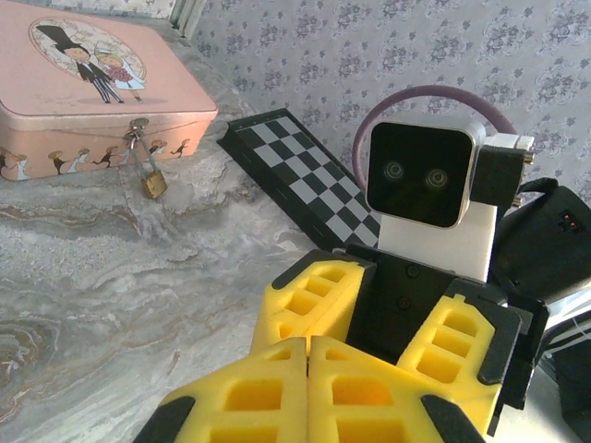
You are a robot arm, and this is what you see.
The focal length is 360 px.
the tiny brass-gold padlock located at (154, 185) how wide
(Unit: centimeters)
2.7 cm
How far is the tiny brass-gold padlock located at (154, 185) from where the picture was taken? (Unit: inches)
About 17.2 in.
